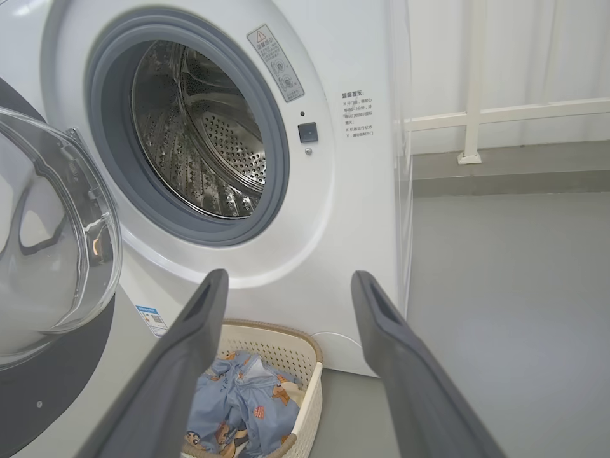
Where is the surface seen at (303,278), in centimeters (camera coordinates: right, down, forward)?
(-0.4, 7.6, 47.4)

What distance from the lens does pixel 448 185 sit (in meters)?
1.081

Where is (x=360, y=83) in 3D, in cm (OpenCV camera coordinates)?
(5.3, -14.1, 30.8)

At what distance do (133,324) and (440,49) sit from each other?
1228 mm

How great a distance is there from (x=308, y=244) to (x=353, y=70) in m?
0.232

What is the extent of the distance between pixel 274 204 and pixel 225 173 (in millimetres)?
389

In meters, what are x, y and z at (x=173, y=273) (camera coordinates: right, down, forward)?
(-0.244, 0.083, 0.561)

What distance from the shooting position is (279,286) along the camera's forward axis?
1.634 feet

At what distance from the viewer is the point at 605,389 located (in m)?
0.497

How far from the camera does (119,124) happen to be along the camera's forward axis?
475mm

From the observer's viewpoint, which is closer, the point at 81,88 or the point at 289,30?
the point at 289,30

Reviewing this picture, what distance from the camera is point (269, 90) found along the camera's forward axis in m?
0.353

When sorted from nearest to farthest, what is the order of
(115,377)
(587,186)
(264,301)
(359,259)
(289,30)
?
(289,30)
(359,259)
(264,301)
(115,377)
(587,186)

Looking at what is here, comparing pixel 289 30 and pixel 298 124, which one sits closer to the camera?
pixel 289 30

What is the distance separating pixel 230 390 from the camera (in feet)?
1.558

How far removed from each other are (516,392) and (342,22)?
1.939ft

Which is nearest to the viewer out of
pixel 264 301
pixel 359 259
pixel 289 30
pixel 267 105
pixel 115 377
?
pixel 289 30

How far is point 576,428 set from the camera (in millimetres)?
458

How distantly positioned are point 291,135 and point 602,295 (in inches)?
28.30

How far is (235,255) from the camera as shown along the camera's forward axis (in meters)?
0.520

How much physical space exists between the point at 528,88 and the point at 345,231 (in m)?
1.011

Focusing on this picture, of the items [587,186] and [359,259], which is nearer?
[359,259]

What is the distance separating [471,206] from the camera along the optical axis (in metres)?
1.038
